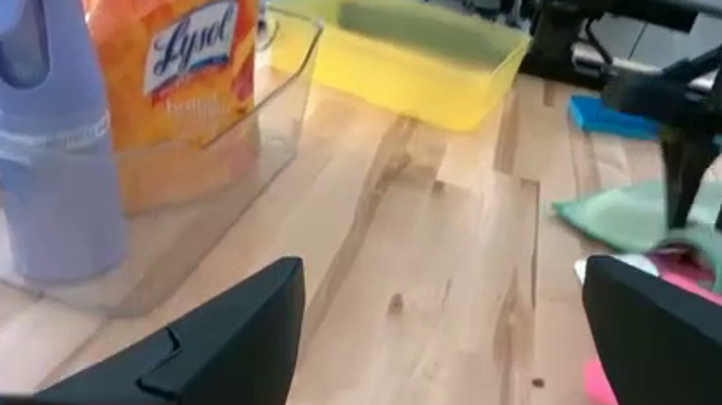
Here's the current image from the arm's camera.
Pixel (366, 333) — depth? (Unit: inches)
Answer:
about 12.5in
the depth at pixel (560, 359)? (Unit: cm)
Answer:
about 31.8cm
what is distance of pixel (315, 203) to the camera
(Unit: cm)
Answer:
about 41.3cm
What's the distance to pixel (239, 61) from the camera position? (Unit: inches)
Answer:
about 14.6in
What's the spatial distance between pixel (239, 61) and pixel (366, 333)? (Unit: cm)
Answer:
about 19.3cm
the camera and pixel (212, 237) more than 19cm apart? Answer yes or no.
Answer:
yes
